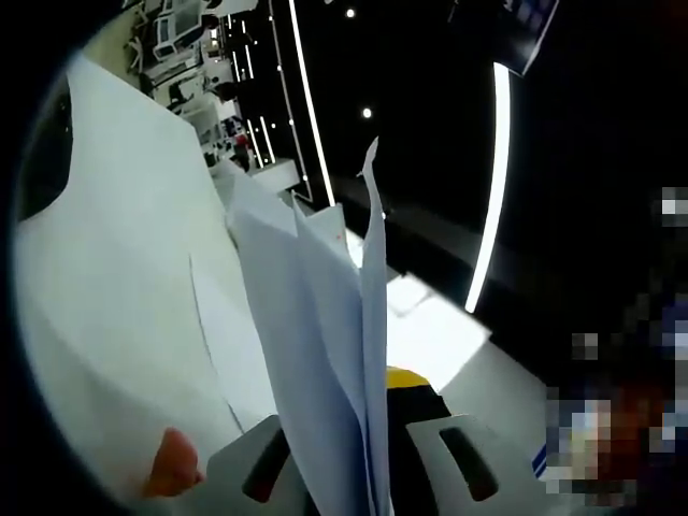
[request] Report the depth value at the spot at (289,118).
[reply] Approx. 451 centimeters
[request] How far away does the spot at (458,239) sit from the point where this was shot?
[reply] Approx. 275 centimeters
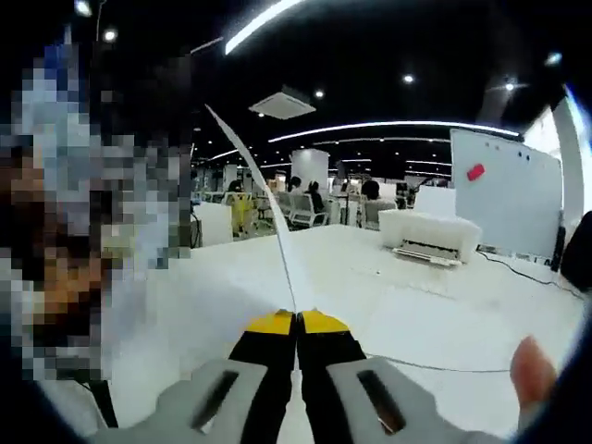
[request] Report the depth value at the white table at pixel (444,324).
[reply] Approx. 23 centimeters
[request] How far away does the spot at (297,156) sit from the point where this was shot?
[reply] Approx. 539 centimeters
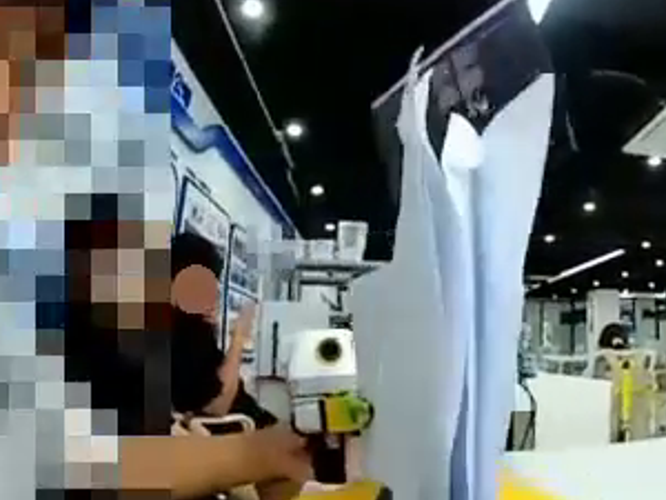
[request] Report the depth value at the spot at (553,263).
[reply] Approx. 465 centimeters
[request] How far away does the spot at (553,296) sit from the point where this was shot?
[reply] Approx. 478 centimeters
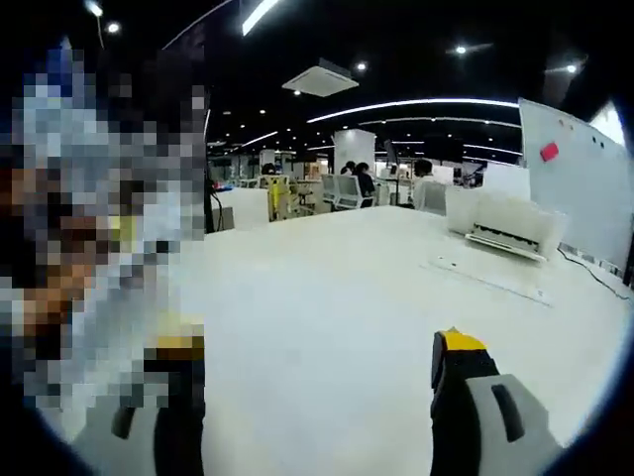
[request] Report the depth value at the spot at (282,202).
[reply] Approx. 264 centimeters
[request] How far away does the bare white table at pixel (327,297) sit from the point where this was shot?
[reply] Approx. 25 centimeters
